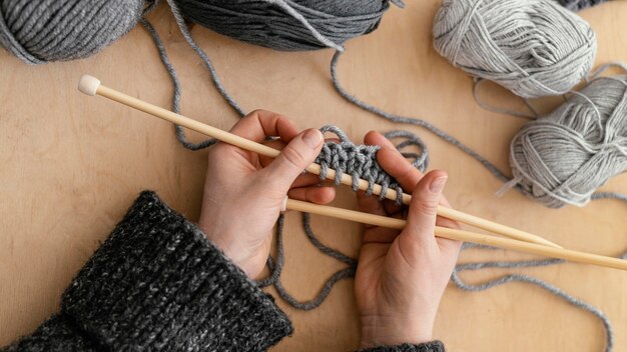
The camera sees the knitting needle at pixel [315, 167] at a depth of 63.9cm.
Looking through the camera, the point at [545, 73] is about 67.3cm away.
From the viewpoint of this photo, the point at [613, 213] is 71.8cm away.
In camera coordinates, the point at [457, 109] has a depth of 71.6cm.
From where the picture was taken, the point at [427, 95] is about 71.4cm away.
